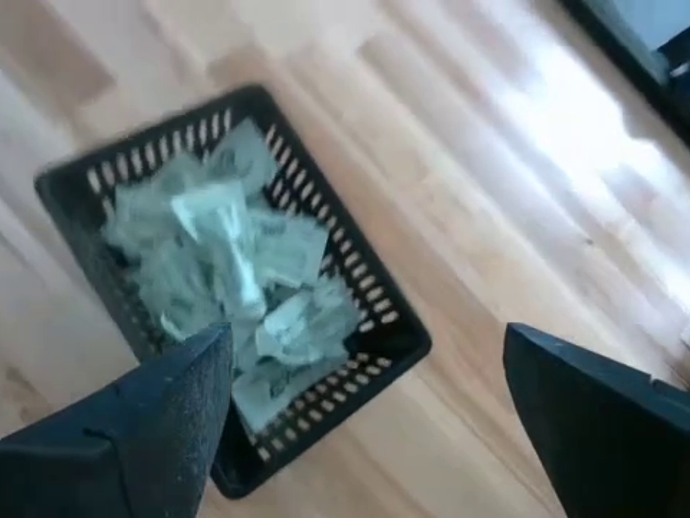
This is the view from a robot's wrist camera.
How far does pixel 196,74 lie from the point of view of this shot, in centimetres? 27.7
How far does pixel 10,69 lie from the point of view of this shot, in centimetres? 24.4
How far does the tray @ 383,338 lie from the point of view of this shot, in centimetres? 23.9
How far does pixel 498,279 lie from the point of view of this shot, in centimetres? 30.7
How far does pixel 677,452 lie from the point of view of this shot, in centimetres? 6.2
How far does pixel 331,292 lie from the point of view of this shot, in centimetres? 23.4
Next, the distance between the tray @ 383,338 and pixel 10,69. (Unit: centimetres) 24.4
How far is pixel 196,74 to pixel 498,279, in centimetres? 22.7
